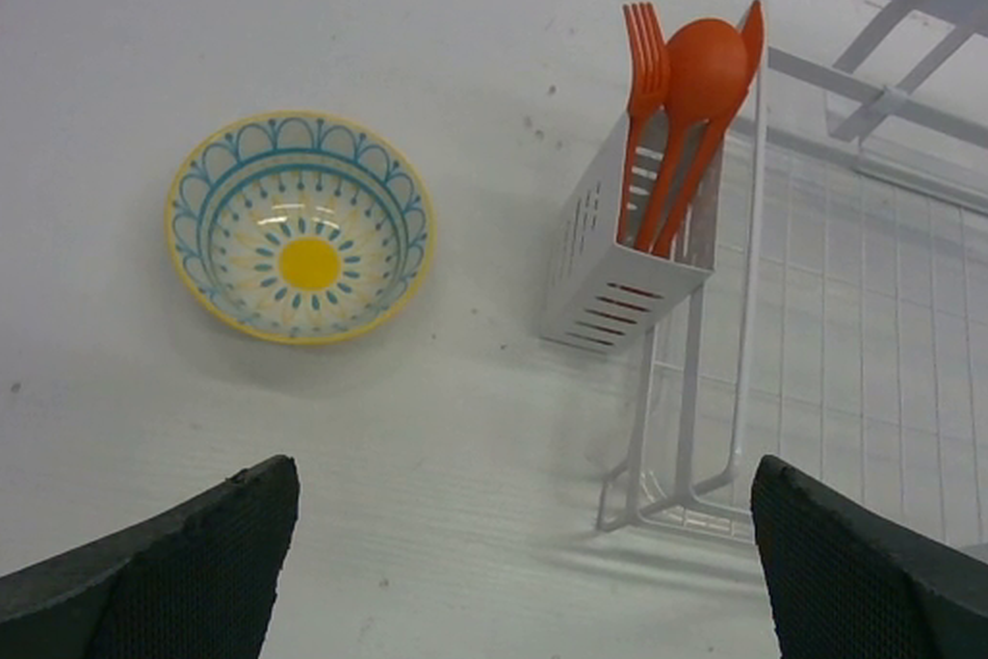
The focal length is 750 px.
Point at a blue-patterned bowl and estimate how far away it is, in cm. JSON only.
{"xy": [299, 220], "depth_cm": 39.0}
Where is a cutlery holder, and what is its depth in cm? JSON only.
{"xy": [611, 291], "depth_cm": 35.5}
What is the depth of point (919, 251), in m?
0.53
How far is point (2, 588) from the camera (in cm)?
8.8
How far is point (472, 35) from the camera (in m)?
0.48
